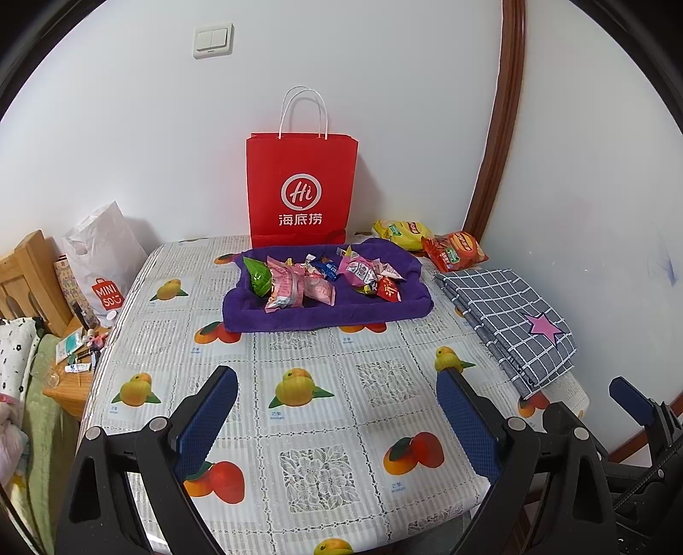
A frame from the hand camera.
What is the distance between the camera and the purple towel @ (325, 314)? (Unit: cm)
Roughly 41.7 centimetres from the viewpoint.
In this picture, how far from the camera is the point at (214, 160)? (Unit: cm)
The point at (214, 160) sits about 52.0 centimetres away.
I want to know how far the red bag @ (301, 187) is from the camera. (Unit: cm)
Somewhere near 51.1 centimetres.
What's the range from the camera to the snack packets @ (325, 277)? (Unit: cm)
It's 53.0 centimetres away.
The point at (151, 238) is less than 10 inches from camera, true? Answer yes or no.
No
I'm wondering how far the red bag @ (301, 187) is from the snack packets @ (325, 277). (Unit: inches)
Around 7.8 inches, point to point.
